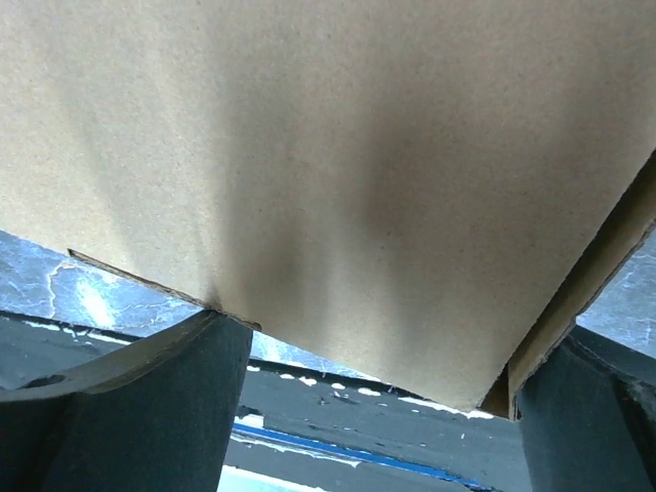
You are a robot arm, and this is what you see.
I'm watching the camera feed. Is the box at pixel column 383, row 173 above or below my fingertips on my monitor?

Above.

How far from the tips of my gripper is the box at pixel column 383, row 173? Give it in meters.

0.077 m.

